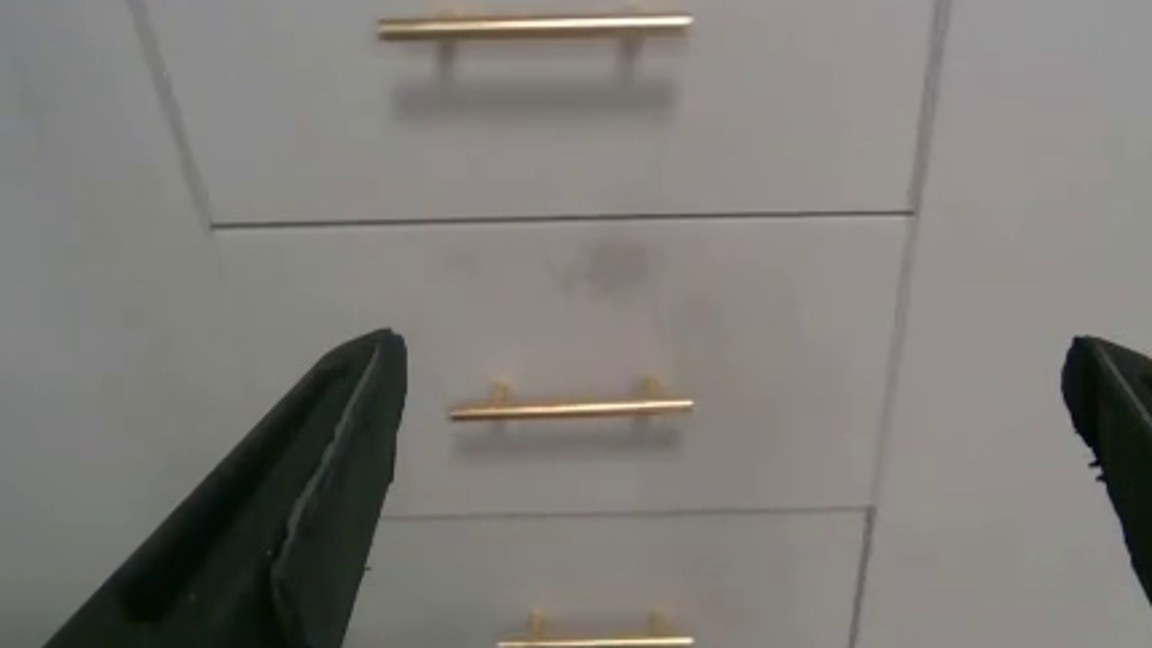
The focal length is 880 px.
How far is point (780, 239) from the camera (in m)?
0.527
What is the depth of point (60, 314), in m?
0.539
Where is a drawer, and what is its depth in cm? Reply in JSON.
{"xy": [748, 116], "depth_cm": 48.2}
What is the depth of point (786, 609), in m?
0.734
